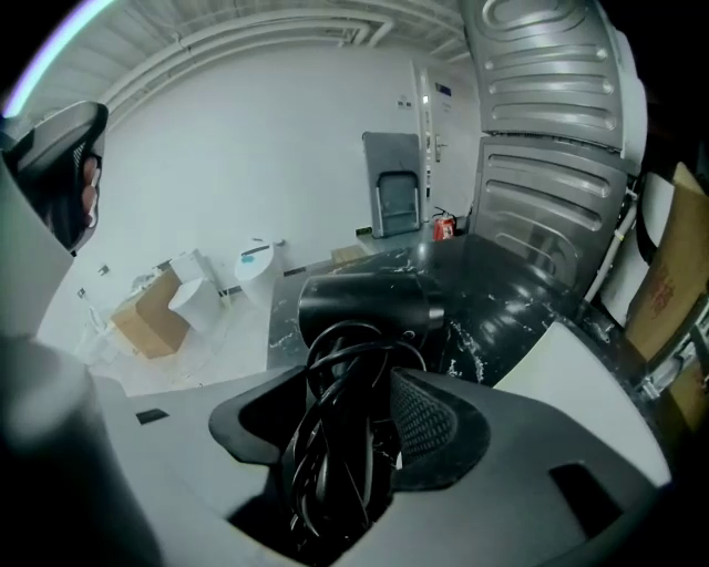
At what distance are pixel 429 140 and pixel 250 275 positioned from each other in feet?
7.808

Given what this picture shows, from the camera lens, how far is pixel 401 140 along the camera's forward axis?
135.5 centimetres

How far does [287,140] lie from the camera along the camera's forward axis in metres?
1.165

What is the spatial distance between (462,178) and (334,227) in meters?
1.963

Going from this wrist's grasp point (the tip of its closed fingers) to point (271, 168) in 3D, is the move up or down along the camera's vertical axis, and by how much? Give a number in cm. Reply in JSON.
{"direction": "up", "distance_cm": 108.6}

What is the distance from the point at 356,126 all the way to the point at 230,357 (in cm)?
233.8

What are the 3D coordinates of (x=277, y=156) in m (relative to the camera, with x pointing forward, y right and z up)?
(1.212, -0.689, 1.134)

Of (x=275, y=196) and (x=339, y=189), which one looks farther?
(x=339, y=189)

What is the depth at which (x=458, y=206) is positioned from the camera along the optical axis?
214.0 cm

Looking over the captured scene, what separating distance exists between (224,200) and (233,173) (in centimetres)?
26.4

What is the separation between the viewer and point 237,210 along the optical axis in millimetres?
1314

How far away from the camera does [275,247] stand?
1551 millimetres

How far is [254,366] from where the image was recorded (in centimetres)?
105.1

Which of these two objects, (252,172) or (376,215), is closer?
(252,172)

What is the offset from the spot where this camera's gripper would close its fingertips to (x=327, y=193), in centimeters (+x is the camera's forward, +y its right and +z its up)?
(142.8, -26.3, 94.7)

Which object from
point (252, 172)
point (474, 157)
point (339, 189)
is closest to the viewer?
point (252, 172)

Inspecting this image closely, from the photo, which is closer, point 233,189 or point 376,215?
point 233,189

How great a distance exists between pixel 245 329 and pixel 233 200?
1.175 metres

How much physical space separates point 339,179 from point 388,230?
29.93 inches

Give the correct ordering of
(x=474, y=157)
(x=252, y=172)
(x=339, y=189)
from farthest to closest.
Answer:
1. (x=474, y=157)
2. (x=339, y=189)
3. (x=252, y=172)

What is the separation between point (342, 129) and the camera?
1.250 metres

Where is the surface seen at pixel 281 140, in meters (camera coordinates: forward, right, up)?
(1.149, -0.644, 1.271)

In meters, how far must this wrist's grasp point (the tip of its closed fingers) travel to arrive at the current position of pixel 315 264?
1.865

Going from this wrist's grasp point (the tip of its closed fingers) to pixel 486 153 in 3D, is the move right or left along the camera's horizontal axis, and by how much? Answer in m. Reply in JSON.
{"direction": "right", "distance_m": 0.490}

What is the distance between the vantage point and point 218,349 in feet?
3.768

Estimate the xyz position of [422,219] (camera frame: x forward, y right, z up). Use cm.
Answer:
(199.7, 87.6, 81.9)

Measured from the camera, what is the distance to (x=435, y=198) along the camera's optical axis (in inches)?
77.62
